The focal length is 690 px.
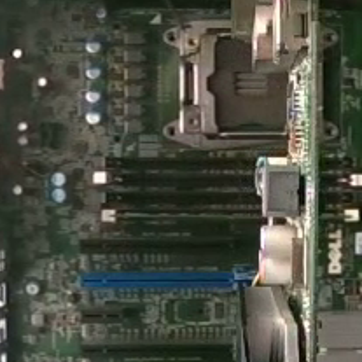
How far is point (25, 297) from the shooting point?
41.8 centimetres

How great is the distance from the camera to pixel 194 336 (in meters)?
0.408

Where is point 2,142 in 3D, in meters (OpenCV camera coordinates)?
(-0.102, -0.022, 0.411)

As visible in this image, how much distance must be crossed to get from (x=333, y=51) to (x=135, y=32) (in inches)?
4.62

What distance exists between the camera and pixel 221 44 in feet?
1.338

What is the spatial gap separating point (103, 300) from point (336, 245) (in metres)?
0.142

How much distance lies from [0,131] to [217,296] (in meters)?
0.159

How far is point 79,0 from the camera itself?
41.6 cm

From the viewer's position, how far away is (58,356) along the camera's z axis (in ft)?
1.361

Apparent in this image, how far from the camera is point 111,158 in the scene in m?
0.404

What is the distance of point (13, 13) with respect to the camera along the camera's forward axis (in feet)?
1.377

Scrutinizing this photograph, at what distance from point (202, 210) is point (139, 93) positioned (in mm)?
78

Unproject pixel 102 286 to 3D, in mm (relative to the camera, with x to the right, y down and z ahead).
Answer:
(-46, 62, 410)

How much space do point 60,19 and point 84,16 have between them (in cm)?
1.5

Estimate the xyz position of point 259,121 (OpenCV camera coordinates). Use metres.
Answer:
(0.047, -0.035, 0.405)

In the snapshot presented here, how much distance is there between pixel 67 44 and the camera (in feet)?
1.368

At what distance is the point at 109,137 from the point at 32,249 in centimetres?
8.1

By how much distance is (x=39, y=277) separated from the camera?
16.40 inches
